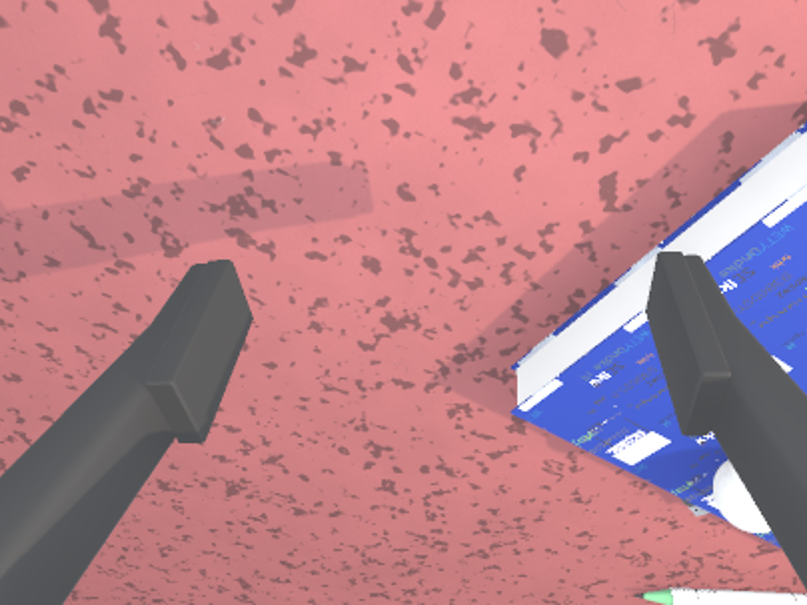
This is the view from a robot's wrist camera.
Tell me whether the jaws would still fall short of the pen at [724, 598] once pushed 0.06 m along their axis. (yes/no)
no

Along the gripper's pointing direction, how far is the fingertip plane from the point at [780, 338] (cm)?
Something like 3.2 cm.

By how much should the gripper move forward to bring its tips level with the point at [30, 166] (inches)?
Roughly 2.6 in ahead of the tips.

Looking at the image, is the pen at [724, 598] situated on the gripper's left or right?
Right, I think.

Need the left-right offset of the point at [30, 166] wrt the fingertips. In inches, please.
5.6 in left to line up with the point at [30, 166].

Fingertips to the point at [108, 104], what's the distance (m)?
My estimate: 0.127 m.

